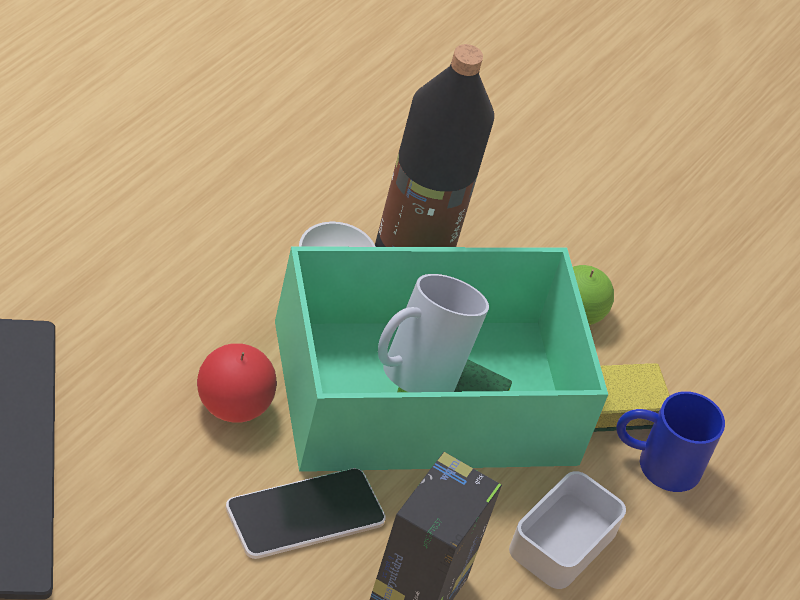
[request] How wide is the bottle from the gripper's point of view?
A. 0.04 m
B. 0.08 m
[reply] B
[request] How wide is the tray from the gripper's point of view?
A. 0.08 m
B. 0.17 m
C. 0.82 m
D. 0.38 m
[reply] A
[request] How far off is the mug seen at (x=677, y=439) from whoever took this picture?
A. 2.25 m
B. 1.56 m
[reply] A
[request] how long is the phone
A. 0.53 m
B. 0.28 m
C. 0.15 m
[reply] C
